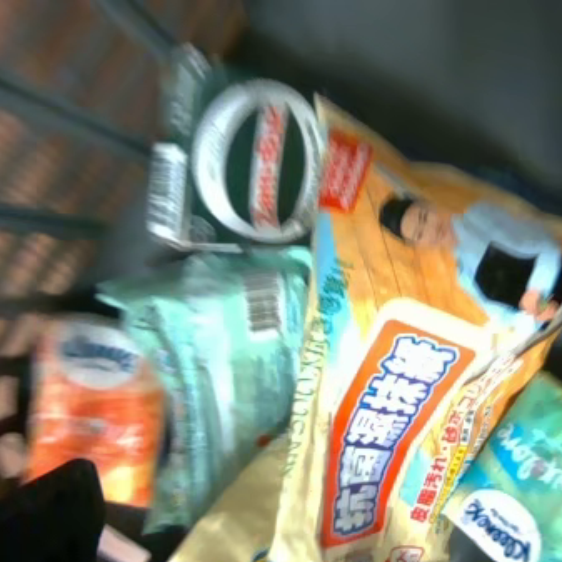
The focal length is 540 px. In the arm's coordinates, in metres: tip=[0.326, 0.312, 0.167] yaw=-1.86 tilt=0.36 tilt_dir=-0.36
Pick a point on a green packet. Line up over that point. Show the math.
Green packet: at (541, 491)
Going straight down, the gripper lands at: (349, 374)
Error right in the image ≈ 0.077 m
Error up in the image ≈ -0.051 m
Image right, in the arm's axes = (cos(yaw), sin(yaw)) = (cos(-1.86), sin(-1.86)) = (-0.285, -0.958)
Image up, in the arm's axes = (-sin(yaw), cos(yaw)) = (0.958, -0.285)
Move = error right × image right + error up × image up = 0.077 × (-0.285, -0.958) + (-0.051) × (0.958, -0.285) = (-0.071, -0.059) m
Target = tip + move = (0.326, 0.312) + (-0.071, -0.059) = (0.255, 0.253) m
Distance to move = √((-0.071)² + (-0.059)²) = 0.092 m
Lined up before the move (within 0.02 m)? 0.092 ≥ 0.02, so no
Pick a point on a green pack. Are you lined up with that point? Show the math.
Green pack: at (235, 160)
Going straight down, the gripper lands at: (349, 374)
Error right in the image ≈ -0.040 m
Error up in the image ≈ 0.072 m
Image right, in the arm's axes = (cos(yaw), sin(yaw)) = (cos(-1.86), sin(-1.86)) = (-0.285, -0.958)
Image up, in the arm's axes = (-sin(yaw), cos(yaw)) = (0.958, -0.285)
Move = error right × image right + error up × image up = -0.040 × (-0.285, -0.958) + 0.072 × (0.958, -0.285) = (0.080, 0.018) m
Target = tip + move = (0.326, 0.312) + (0.080, 0.018) = (0.406, 0.330) m
Distance to move = √(0.080² + 0.018²) = 0.082 m
Lined up (within 0.02 m)? 0.082 ≥ 0.02, so no
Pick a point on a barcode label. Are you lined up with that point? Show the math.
Barcode label: at (262, 284)
Going straight down, the gripper lands at: (349, 374)
Error right in the image ≈ -0.035 m
Error up in the image ≈ 0.028 m
Image right, in the arm's axes = (cos(yaw), sin(yaw)) = (cos(-1.86), sin(-1.86)) = (-0.285, -0.958)
Image up, in the arm's axes = (-sin(yaw), cos(yaw)) = (0.958, -0.285)
Move = error right × image right + error up × image up = -0.035 × (-0.285, -0.958) + 0.028 × (0.958, -0.285) = (0.037, 0.026) m
Target = tip + move = (0.326, 0.312) + (0.037, 0.026) = (0.363, 0.338) m
Distance to move = √(0.037² + 0.026²) = 0.045 m
Lined up (within 0.02 m)? 0.045 ≥ 0.02, so no
